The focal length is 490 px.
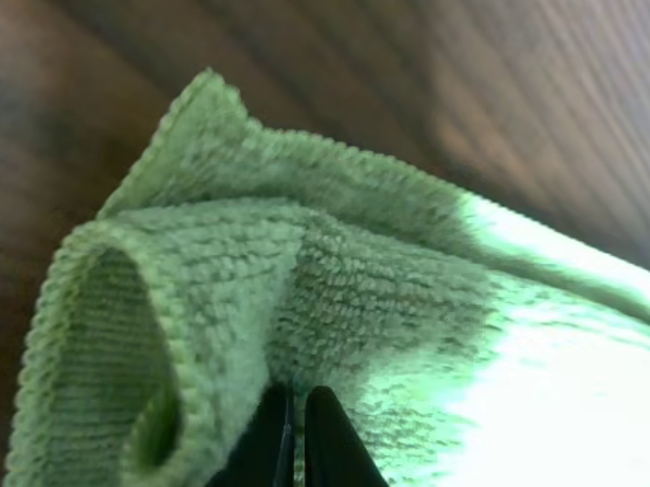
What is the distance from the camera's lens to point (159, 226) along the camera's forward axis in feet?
0.236

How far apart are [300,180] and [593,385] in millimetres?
126

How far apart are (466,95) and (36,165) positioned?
96 mm

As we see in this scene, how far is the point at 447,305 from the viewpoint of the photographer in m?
0.116

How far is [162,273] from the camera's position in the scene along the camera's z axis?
6.7 centimetres

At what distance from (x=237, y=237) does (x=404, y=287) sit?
44 millimetres

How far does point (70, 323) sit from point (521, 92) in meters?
0.123

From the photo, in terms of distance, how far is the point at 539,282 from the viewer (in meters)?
0.146

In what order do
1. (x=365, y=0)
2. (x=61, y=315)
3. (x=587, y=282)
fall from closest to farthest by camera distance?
(x=61, y=315) < (x=365, y=0) < (x=587, y=282)

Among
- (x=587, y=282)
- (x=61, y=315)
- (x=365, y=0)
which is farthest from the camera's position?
(x=587, y=282)

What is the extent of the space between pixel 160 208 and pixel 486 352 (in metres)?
0.090

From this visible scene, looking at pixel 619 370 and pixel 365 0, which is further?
pixel 619 370

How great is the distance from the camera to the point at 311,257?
0.095 m

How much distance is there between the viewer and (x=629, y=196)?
0.607ft

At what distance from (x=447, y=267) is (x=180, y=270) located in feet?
0.221

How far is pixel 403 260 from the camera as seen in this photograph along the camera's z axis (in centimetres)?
10.8

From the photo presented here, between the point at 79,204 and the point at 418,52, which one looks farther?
the point at 418,52

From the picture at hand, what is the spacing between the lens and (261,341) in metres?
0.089

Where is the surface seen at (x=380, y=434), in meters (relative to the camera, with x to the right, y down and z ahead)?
(0.013, 0.045, 0.116)

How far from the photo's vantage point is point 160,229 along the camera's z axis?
0.235 ft

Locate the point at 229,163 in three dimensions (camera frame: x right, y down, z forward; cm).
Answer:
(-1.7, -1.4, 8.4)

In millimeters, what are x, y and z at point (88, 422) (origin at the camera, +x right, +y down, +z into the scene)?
(-39, 30, 78)

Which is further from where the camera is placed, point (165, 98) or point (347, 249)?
point (347, 249)
